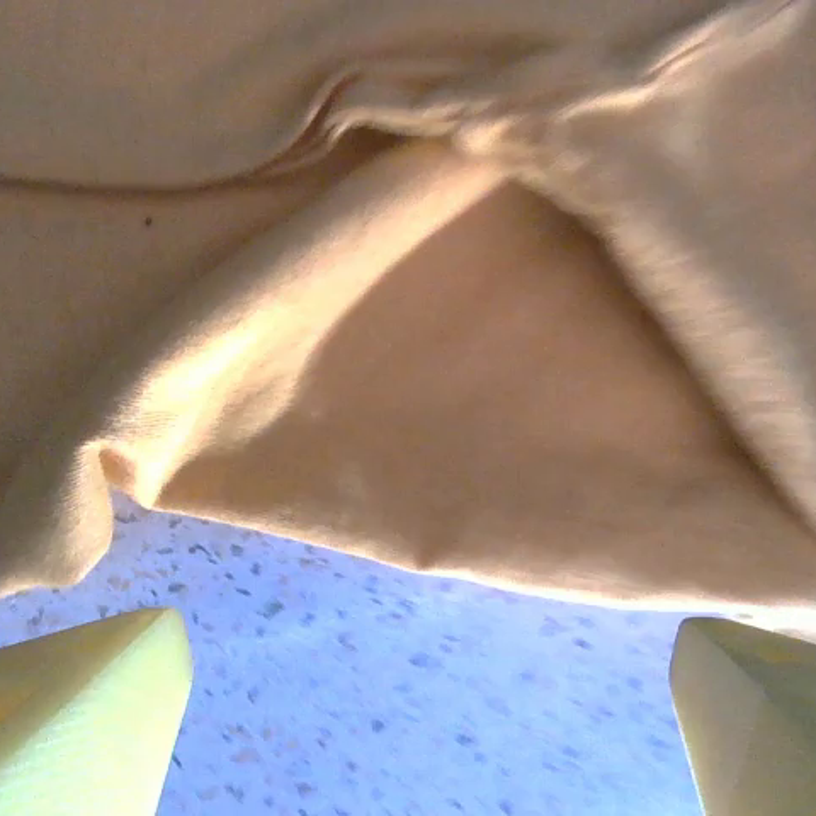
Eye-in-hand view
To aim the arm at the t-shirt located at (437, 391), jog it 0 centimeters right and 1 centimeter up.
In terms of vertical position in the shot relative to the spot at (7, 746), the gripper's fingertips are further up.
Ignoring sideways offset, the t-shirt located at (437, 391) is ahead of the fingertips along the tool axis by 6 centimeters.
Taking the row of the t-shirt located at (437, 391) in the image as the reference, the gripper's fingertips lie below it.
